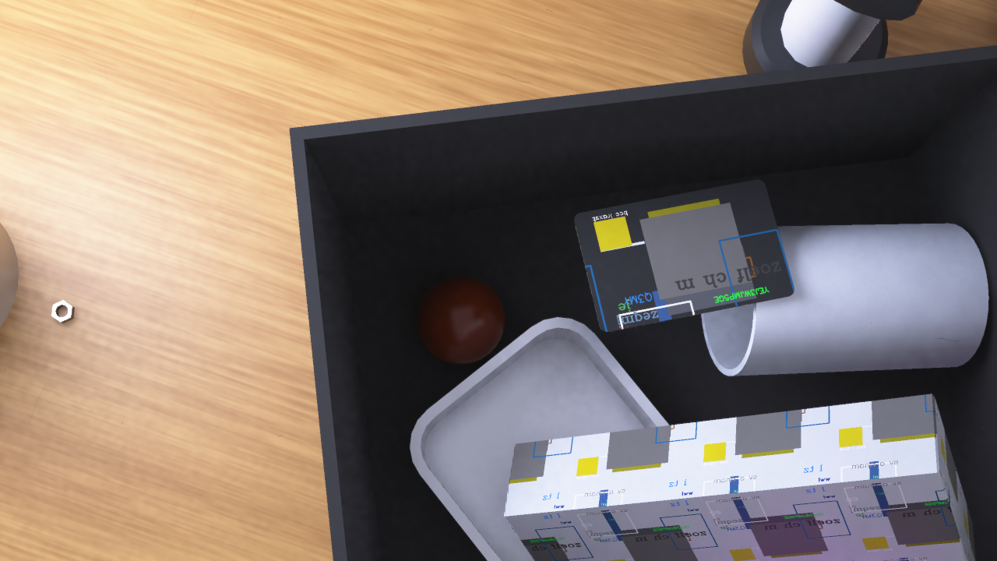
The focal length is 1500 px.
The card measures 53 millimeters across.
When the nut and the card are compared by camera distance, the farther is the nut.
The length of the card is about 86 millimeters.
